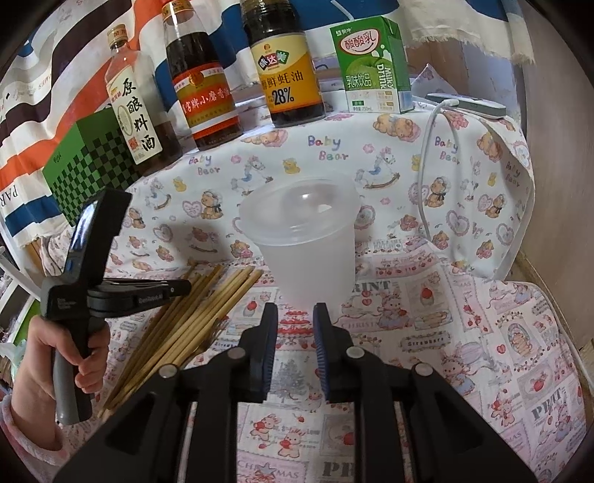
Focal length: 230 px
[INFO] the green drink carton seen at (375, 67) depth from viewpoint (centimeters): 15.5
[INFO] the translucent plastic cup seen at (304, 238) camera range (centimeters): 14.3
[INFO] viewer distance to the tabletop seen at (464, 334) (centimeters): 13.5
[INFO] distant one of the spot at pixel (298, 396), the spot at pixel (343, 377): spot at pixel (298, 396)
